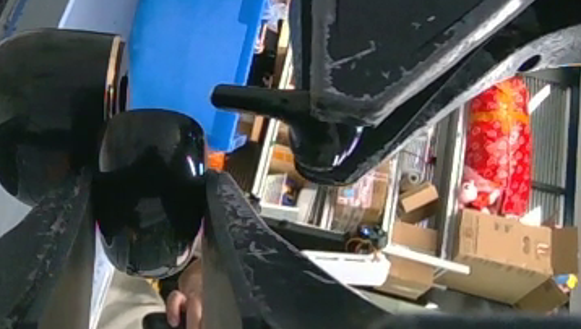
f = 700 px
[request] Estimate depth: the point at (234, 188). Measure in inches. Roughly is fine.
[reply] Around 5 inches.
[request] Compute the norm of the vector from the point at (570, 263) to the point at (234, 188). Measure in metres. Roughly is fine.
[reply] The distance is about 4.07 metres.
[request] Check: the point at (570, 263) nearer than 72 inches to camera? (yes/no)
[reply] no
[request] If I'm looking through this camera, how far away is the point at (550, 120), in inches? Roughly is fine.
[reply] 173 inches from the camera.
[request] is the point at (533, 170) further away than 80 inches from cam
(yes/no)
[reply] yes
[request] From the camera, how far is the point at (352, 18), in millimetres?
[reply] The depth is 142 millimetres.
